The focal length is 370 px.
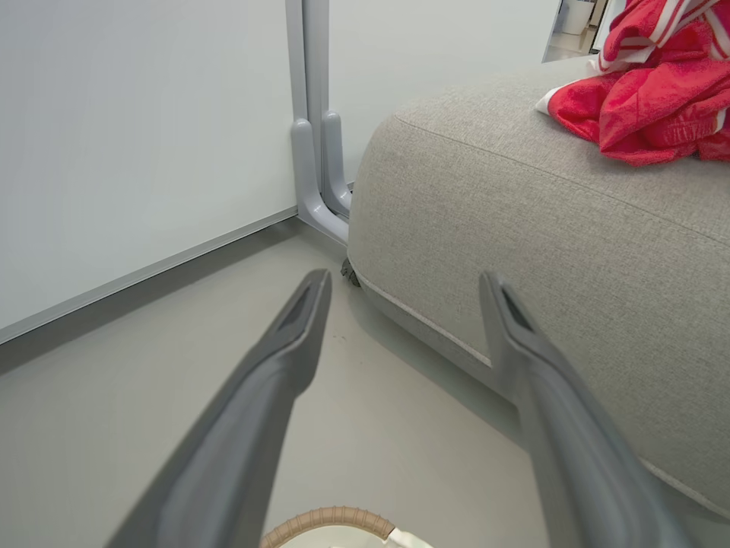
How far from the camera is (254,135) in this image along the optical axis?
581mm

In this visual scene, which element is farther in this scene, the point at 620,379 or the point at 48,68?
the point at 48,68

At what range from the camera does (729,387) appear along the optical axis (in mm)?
250

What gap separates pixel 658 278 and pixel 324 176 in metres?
0.60

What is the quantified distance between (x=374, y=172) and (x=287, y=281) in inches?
12.07

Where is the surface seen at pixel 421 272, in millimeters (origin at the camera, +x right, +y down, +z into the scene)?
(66, -3, 420)

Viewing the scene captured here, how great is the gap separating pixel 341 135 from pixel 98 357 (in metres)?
0.53

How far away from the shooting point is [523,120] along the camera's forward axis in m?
0.35

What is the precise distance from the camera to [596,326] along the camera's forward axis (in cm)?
30.1

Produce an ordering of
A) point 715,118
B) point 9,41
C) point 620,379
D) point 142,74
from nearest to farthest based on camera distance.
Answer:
1. point 715,118
2. point 620,379
3. point 9,41
4. point 142,74

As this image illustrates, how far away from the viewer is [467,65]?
89.4cm

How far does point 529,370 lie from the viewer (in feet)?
0.24

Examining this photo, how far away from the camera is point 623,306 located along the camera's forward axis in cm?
28.2

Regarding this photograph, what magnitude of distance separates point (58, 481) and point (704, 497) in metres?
0.64

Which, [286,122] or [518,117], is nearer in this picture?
[518,117]

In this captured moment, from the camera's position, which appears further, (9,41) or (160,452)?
(160,452)

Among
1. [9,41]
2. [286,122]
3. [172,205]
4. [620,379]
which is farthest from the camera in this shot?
[286,122]

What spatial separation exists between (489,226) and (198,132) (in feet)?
1.36

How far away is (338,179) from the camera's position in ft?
2.46

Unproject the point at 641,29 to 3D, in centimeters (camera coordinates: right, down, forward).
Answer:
(22.2, -19.7, 26.8)

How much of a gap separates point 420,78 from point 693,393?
75.6 cm

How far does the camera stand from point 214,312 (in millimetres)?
602

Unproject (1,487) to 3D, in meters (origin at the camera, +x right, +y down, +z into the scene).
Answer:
(-0.381, 0.224, 0.399)
